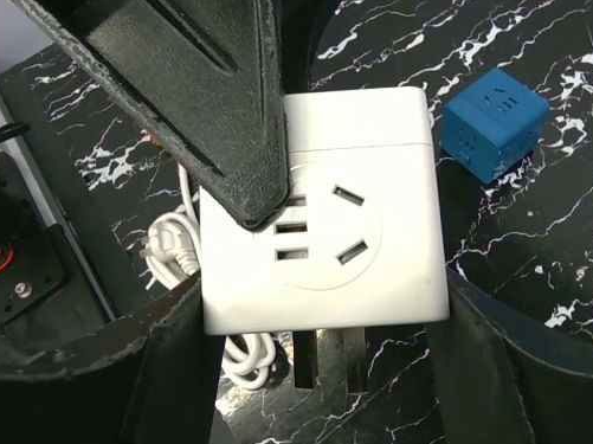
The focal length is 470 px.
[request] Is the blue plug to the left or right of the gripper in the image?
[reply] right
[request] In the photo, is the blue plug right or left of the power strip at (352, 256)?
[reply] right
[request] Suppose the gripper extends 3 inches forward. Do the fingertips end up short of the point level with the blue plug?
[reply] yes
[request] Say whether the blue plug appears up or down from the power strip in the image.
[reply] up
